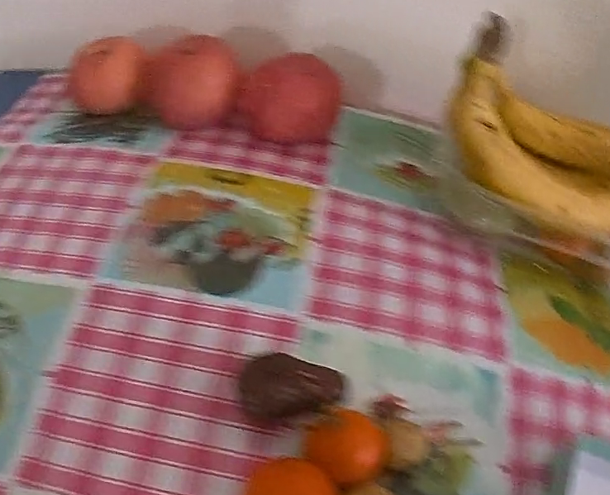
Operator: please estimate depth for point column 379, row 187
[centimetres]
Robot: 38.8 cm
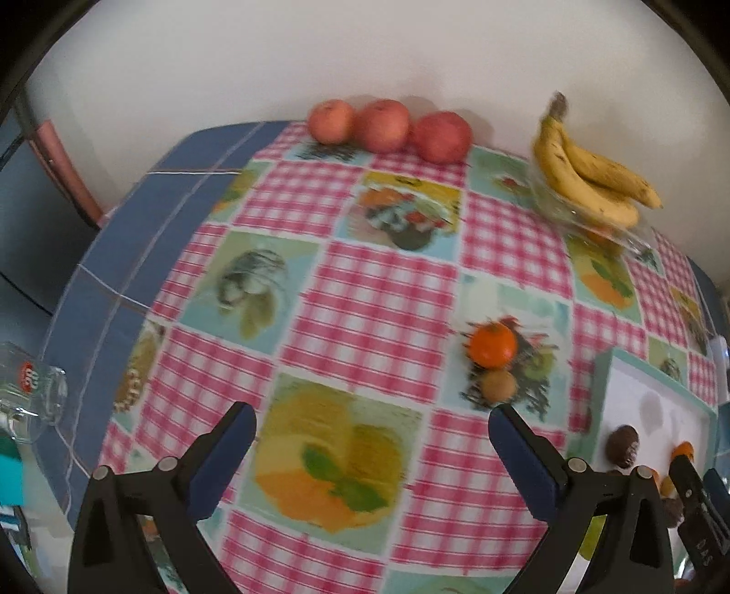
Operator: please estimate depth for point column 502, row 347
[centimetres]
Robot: 18.5 cm
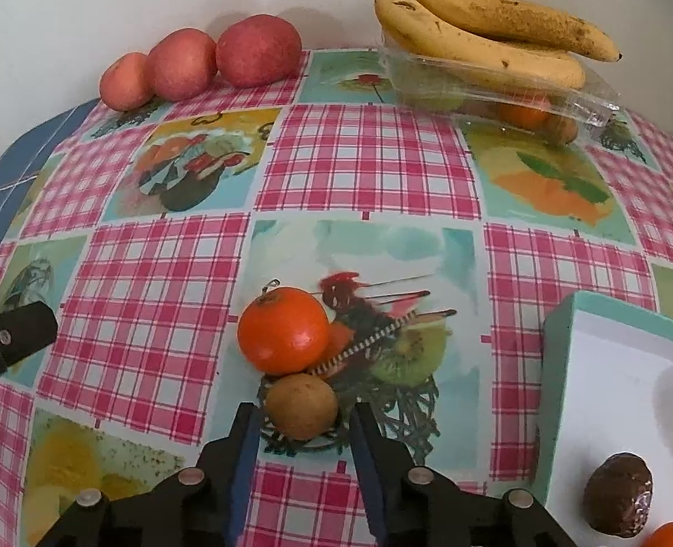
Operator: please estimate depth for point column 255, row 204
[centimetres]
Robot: 18.9 cm
